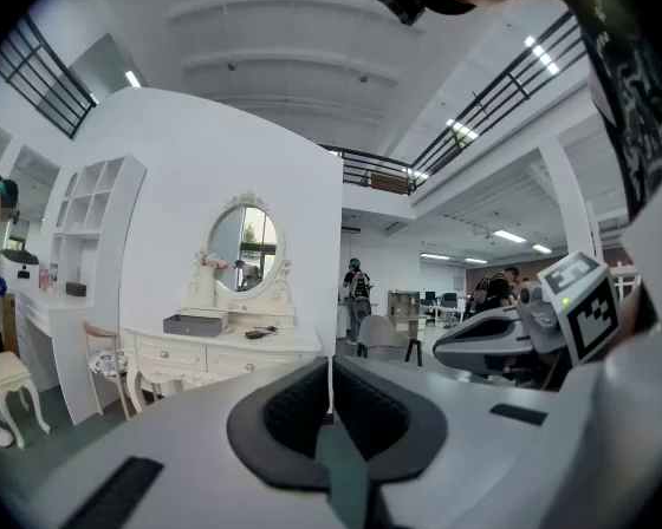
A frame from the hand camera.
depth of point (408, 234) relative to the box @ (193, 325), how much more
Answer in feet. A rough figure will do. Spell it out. Thirteen feet.
